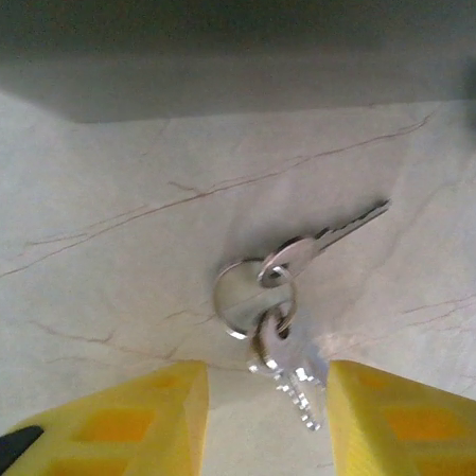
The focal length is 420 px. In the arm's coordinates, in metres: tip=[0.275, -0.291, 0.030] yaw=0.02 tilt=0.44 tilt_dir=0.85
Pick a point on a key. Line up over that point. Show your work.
Key: at (283, 356)
Where the gripper would land: (254, 360)
Error right in the image ≈ 0.008 m
Error up in the image ≈ 0.000 m
Image right, in the arm's axes = (cos(yaw), sin(yaw)) = (cos(0.02), sin(0.02)) = (1.000, 0.020)
Image up, in the arm's axes = (-sin(yaw), cos(yaw)) = (-0.020, 1.000)
Move = error right × image right + error up × image up = 0.008 × (1.000, 0.020) + 0.000 × (-0.020, 1.000) = (0.008, 0.000) m
Target = tip + move = (0.275, -0.291) + (0.008, 0.000) = (0.283, -0.291) m
Distance to move = √(0.008² + 0.000²) = 0.008 m
Lined up before moving (within 0.02 m)? 0.008 < 0.02, so yes
